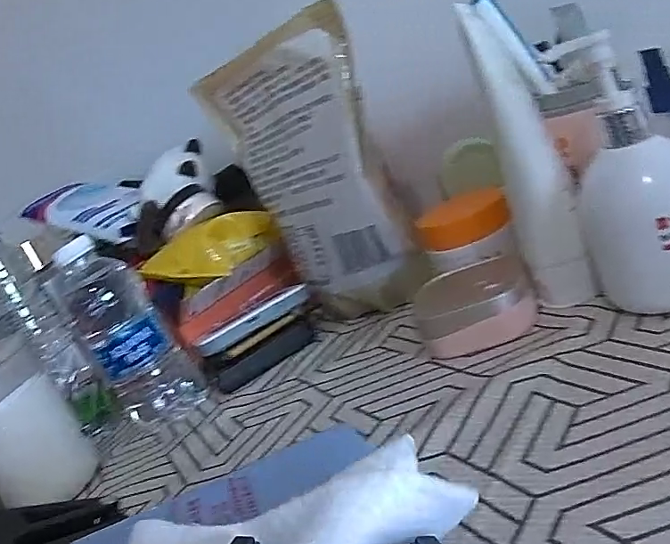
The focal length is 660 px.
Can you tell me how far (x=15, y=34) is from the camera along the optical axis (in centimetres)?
80.2

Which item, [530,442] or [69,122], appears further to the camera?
[69,122]

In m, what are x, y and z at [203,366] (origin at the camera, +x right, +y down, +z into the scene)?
(-0.102, 0.072, 0.508)

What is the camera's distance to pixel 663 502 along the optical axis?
0.651 feet

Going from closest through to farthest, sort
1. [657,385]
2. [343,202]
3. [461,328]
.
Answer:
1. [657,385]
2. [461,328]
3. [343,202]

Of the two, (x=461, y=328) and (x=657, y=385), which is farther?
(x=461, y=328)

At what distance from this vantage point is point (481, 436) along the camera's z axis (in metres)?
0.291

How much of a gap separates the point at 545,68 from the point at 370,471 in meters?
0.301

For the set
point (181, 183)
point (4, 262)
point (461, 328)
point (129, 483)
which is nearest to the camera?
point (461, 328)

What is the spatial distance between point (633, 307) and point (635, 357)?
0.137ft

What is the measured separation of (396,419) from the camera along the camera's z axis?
34.2 cm

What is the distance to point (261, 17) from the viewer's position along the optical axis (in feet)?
1.968

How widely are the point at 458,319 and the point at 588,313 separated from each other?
0.074 meters

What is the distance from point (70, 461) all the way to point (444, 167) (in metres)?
0.354

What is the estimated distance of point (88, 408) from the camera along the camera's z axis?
1.710 feet

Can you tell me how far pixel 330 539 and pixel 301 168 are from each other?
0.381m

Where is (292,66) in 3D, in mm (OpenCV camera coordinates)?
(-30, -148, 461)

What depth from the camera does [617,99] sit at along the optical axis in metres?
0.310

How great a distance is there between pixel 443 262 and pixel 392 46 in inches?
8.32

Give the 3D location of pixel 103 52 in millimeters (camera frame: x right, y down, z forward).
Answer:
(-268, -270, 731)

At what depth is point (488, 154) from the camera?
19.37 inches

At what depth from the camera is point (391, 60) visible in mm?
548

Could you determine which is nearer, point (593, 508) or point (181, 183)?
point (593, 508)
